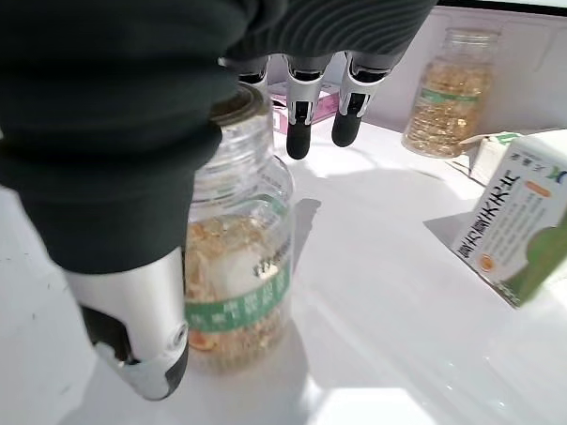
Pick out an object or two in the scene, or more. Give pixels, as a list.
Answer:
- green-and-white box (527, 216)
- clear pill bottle (237, 271)

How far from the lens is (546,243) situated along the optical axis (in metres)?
0.125

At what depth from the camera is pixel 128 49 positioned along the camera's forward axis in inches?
1.50

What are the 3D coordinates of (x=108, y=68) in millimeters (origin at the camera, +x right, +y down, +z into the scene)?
(-23, -19, 38)

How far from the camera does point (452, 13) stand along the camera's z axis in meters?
0.244

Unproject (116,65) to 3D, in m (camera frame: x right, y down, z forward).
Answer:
(-0.022, -0.019, 0.039)

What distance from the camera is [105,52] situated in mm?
38

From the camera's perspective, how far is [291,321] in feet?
0.451

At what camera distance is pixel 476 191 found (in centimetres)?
20.7

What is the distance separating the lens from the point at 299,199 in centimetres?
20.5

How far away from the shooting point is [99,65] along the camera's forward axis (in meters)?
0.038
